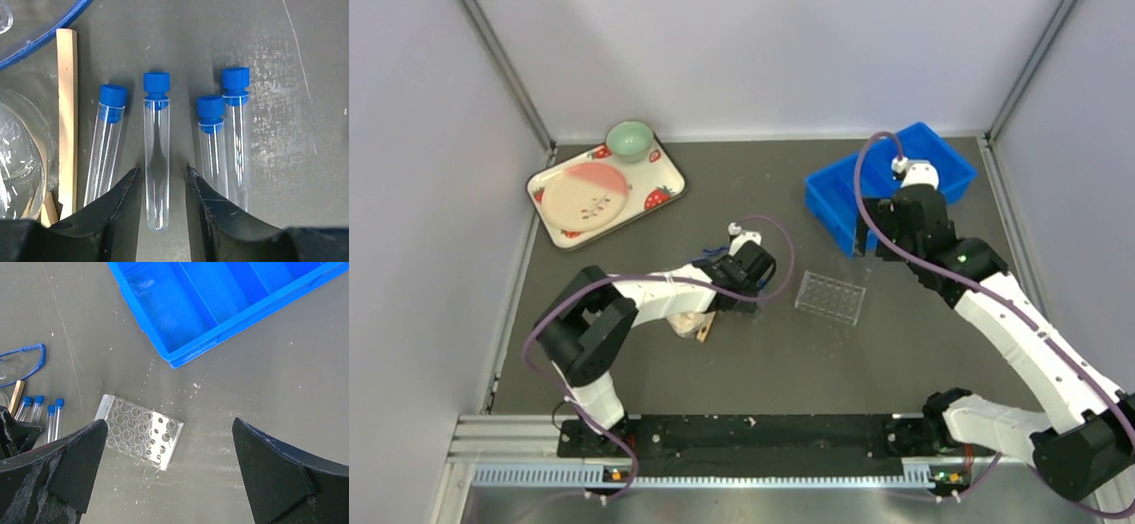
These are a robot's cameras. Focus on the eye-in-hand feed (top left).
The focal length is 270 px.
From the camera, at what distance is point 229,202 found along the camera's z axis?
95 mm

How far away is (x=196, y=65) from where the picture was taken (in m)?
0.136

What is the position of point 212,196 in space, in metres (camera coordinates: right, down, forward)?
(0.014, 0.024, 0.101)

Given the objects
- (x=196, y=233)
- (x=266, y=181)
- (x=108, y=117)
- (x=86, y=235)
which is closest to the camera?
(x=86, y=235)

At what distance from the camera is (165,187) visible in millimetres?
153

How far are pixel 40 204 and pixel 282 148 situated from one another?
0.416 feet

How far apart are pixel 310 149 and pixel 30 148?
14.1 centimetres

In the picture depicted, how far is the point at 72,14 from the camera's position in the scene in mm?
123

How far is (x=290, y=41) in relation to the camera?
136 millimetres

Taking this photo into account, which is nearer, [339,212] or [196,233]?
[196,233]

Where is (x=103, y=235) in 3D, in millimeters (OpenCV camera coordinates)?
(-17, 24, 61)

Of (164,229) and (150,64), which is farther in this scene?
(164,229)

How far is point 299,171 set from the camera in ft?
0.509

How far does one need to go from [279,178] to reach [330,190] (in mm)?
32

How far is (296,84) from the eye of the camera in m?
0.142

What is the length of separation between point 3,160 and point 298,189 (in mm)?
151

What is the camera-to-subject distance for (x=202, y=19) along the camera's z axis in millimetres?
131

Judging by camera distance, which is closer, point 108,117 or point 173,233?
point 108,117

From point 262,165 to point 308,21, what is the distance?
0.076 metres

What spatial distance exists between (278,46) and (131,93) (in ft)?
0.249

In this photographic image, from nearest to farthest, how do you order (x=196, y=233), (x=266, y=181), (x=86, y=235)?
(x=86, y=235)
(x=196, y=233)
(x=266, y=181)

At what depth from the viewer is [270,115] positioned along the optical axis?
5.72 inches

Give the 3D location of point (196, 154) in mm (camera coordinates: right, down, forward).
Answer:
(12, 13, 149)
